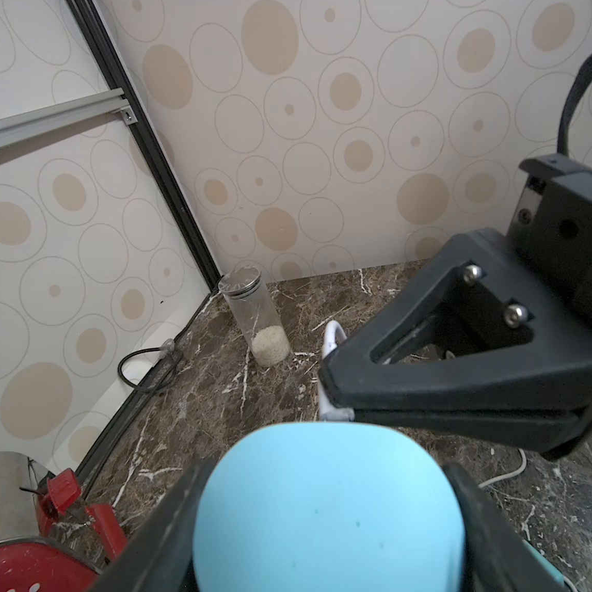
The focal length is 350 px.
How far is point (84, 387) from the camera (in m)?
0.607
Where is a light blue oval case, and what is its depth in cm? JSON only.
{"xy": [329, 507], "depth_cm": 6.6}
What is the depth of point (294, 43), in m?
0.619
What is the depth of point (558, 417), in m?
0.111
